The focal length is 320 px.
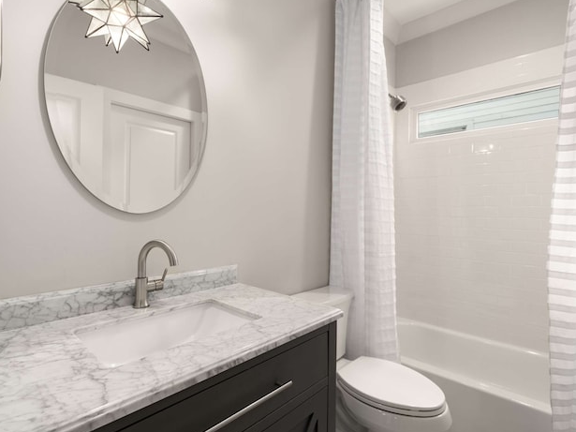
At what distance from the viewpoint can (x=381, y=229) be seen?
170 centimetres

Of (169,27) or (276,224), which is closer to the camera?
(169,27)

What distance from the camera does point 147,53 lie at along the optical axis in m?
1.12

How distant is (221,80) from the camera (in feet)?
4.36

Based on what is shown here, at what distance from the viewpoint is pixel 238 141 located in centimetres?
141

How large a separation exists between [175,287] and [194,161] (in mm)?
478

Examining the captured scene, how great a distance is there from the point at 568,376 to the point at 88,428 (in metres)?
1.64

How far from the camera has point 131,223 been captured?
1.09 m

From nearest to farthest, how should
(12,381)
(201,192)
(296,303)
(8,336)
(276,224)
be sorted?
(12,381)
(8,336)
(296,303)
(201,192)
(276,224)

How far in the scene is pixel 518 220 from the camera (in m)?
2.07

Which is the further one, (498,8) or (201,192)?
(498,8)

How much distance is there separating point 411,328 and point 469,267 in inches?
25.0

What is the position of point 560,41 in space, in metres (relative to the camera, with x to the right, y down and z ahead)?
(1.65, -1.06, 1.92)

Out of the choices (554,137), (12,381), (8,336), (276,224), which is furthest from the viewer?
(554,137)

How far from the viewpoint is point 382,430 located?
4.23ft

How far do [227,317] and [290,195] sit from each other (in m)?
0.78

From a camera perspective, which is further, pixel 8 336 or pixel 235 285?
pixel 235 285

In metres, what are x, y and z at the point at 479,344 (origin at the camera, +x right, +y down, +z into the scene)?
(1.31, 0.88, 2.19)

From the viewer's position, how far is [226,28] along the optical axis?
134 cm

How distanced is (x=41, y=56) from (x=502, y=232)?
2519mm

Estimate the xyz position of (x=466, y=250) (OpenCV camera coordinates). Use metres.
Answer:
(1.27, 0.25, 2.28)

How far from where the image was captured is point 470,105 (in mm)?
2291

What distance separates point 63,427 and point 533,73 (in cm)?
272
